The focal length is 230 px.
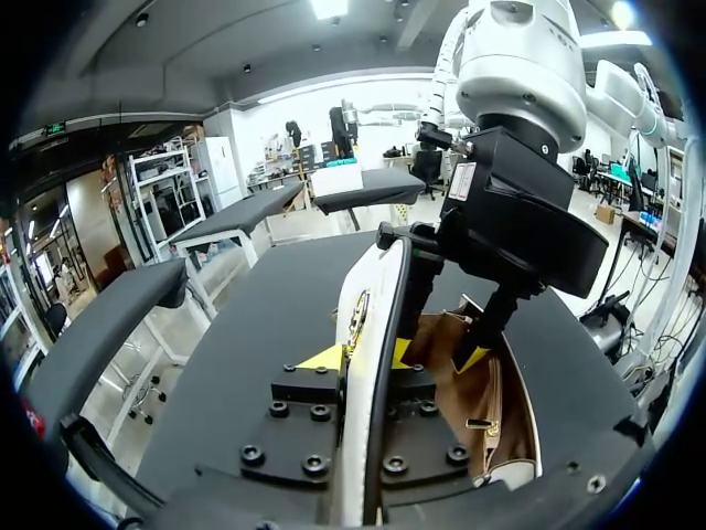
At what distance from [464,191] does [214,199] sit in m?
4.32

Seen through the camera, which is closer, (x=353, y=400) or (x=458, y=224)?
(x=353, y=400)

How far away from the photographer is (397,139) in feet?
14.40

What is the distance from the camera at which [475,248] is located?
13.0 centimetres

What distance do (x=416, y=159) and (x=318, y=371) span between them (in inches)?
158.04

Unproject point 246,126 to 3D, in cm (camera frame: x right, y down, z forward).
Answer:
(-245.5, -312.3, 432.3)

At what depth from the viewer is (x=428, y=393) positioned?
0.245 feet

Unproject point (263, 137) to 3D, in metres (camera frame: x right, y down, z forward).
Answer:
(-2.045, -2.830, 4.494)

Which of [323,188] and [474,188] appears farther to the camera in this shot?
[323,188]

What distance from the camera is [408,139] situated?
171.71 inches

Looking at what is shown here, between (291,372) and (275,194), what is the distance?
6.886ft

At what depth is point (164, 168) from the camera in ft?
8.02

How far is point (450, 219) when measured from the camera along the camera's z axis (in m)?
0.13

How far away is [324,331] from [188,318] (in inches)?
82.77

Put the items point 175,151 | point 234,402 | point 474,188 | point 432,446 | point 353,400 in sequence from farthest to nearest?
point 175,151, point 234,402, point 474,188, point 353,400, point 432,446

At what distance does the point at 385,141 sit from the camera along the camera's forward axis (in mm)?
4432

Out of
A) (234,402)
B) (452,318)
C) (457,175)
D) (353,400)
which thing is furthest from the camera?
(234,402)

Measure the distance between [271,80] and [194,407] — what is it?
216.82 inches

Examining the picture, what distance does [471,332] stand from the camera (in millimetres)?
176

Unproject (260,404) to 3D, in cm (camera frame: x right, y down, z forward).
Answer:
(-12.2, 19.0, 25.1)

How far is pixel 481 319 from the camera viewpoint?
0.552 ft

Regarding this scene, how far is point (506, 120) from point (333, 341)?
348mm
